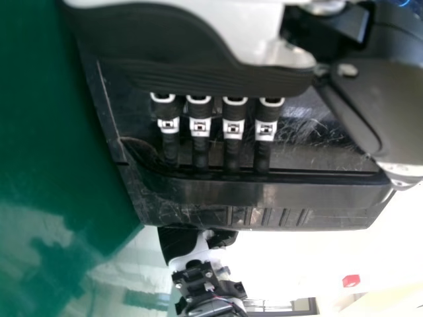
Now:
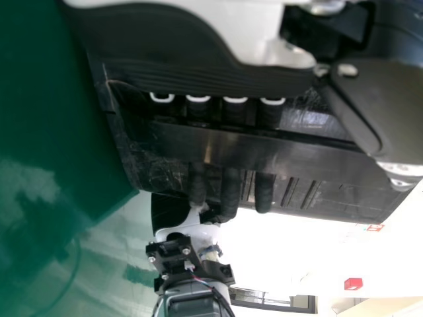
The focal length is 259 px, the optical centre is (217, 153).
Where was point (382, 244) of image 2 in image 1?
[374, 239]
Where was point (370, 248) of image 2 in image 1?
[363, 244]
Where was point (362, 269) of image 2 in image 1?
[358, 265]
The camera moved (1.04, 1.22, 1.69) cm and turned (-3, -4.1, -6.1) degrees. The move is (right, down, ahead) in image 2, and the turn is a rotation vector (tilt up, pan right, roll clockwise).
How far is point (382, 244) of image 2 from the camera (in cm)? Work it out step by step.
Same point in image 1: (374, 239)
Lens distortion: too large to triangulate
Depth ~ 83.3 cm
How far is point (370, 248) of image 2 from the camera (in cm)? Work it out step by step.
Same point in image 1: (363, 244)
Lens distortion: too large to triangulate
Depth ~ 85.7 cm
